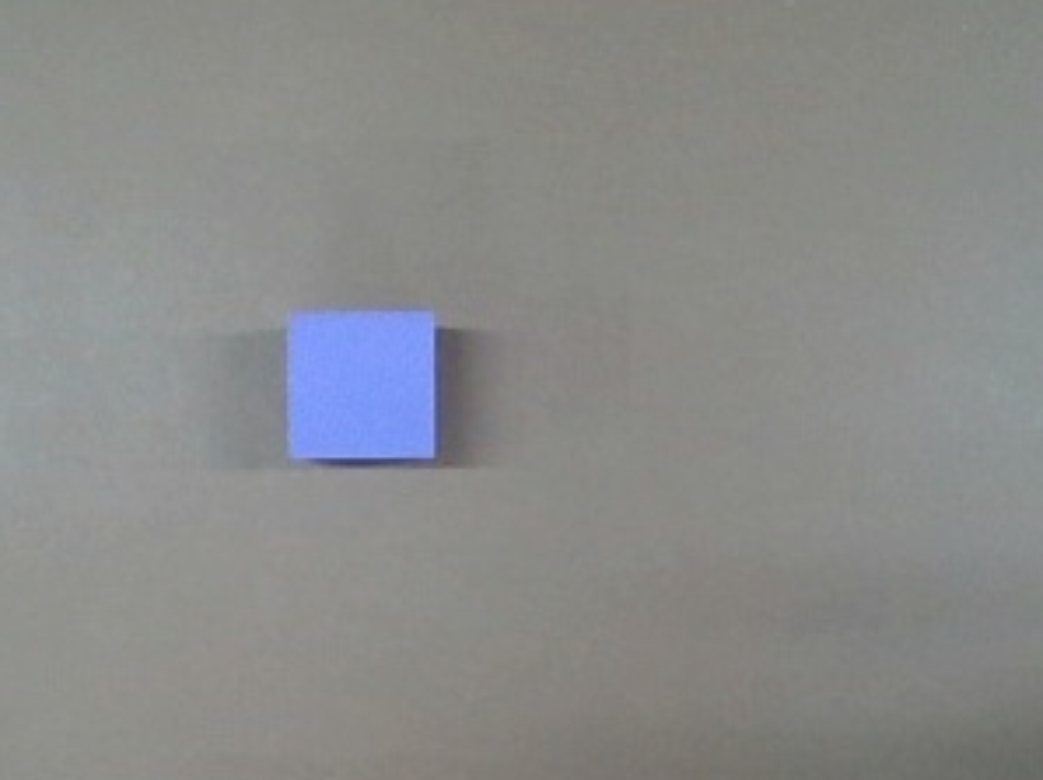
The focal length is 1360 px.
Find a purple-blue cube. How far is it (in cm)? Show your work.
Position in the image: (365, 365)
Endpoints: (288, 386), (435, 386)
Size in the image = 435 - 288 = 147 px
True size ≈ 6.1 cm
Depth = focal length * true size / size in the image = 1360 * 6.1 / 147 = 56.4 cm
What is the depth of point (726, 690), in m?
0.628
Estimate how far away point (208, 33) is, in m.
0.610
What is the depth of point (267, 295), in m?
0.617
